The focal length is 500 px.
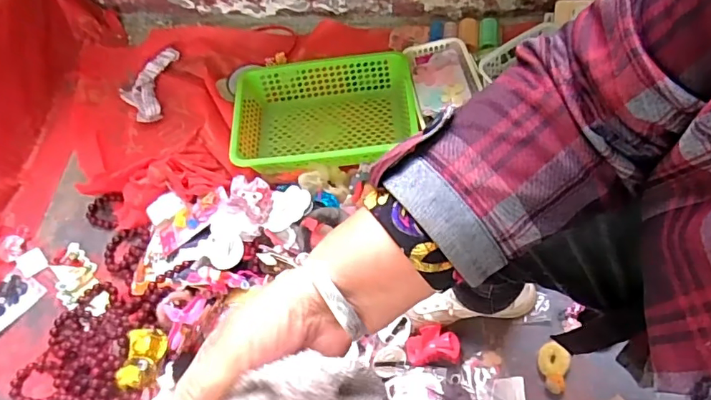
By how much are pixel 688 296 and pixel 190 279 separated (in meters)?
0.730

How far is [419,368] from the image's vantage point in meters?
0.728

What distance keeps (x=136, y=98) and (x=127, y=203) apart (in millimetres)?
273

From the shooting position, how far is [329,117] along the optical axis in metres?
1.029

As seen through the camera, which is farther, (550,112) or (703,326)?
(550,112)

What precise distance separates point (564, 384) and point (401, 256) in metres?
0.541

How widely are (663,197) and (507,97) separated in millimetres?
109

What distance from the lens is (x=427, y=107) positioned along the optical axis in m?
0.928

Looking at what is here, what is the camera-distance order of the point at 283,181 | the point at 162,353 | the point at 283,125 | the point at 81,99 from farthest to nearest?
the point at 81,99 → the point at 283,125 → the point at 283,181 → the point at 162,353

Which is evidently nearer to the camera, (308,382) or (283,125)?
(308,382)

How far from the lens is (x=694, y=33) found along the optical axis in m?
0.214

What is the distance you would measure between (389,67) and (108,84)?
2.084ft

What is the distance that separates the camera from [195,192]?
3.082ft

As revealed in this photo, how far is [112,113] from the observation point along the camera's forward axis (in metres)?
1.166

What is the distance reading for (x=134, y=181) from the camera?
0.962 meters

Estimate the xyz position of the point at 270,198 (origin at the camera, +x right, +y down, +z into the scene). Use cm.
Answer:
(-13.8, -0.2, 84.9)

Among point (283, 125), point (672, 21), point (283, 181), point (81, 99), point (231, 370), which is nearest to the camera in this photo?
point (672, 21)

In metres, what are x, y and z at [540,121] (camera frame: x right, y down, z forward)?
(0.111, -0.047, 0.290)

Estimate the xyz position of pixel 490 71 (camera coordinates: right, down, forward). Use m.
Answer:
(0.256, -0.242, 0.930)

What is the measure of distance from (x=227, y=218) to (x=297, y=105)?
331 mm

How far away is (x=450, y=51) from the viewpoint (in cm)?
101.1

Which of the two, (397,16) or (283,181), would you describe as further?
(397,16)

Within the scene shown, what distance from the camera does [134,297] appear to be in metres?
0.877
